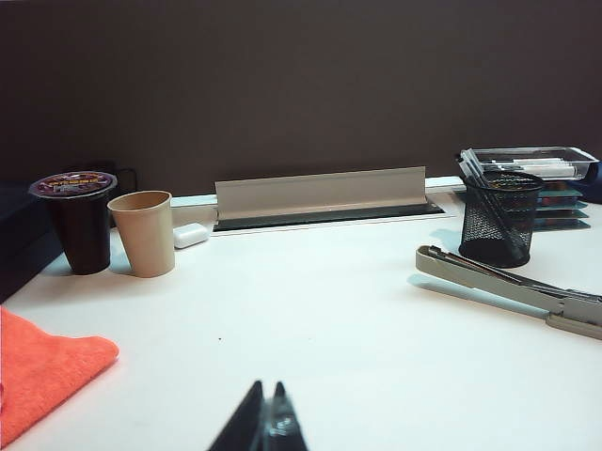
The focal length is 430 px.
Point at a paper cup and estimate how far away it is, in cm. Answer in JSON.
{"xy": [143, 232], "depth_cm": 50.1}
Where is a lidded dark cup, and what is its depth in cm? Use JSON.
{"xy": [78, 222], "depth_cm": 50.4}
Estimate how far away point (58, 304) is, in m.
0.484
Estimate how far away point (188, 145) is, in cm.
72.6
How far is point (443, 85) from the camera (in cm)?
72.9
